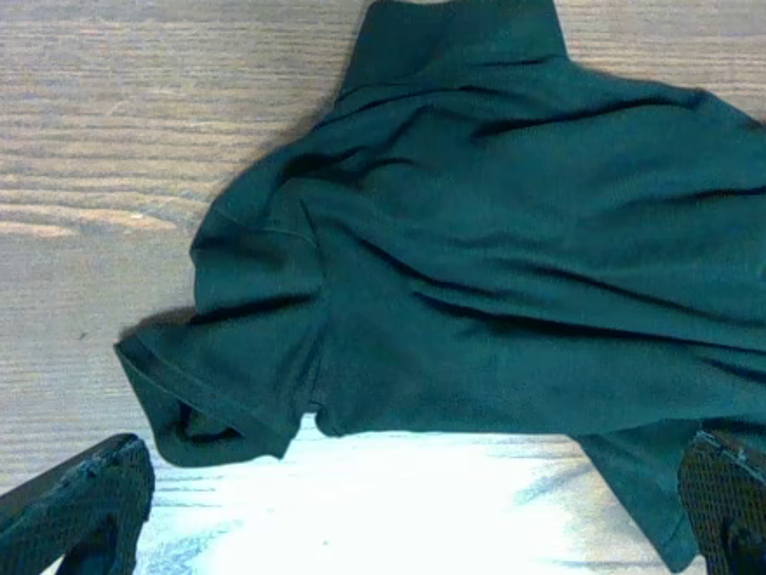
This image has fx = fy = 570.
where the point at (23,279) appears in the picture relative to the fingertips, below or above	Above.
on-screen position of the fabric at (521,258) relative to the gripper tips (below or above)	Above.
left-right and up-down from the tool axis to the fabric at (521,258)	2.8 in to the right / 3.8 in down.
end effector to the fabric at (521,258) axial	11.0 in.
